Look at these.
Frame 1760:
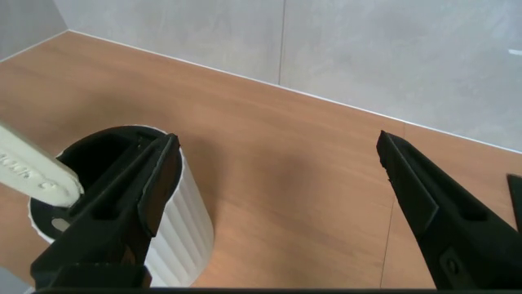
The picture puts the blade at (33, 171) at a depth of 21.1 centimeters.
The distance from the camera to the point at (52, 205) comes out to 24.8 centimeters.
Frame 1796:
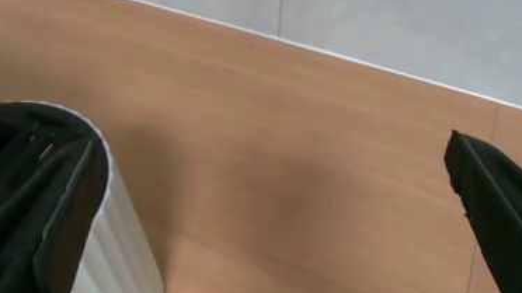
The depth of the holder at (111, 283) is 30.2 centimeters.
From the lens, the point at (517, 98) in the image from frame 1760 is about 48.6 centimeters away.
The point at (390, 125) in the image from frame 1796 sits 58.5 centimeters from the camera.
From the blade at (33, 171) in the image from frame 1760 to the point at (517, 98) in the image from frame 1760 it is 71.8 centimeters.
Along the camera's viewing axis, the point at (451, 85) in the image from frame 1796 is 62.6 centimeters out.
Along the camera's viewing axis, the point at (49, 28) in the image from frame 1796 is 72.6 centimeters out.
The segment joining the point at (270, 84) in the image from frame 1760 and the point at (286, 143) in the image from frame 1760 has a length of 19.1 centimeters.
